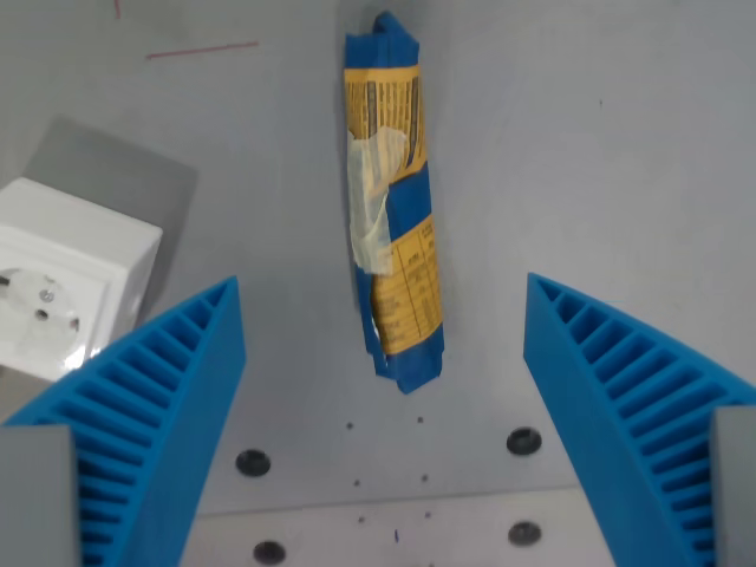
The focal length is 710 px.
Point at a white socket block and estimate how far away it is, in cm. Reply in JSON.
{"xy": [77, 259], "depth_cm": 27.6}
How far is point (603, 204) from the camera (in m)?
0.318
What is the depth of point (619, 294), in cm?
33.6
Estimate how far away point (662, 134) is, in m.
0.305
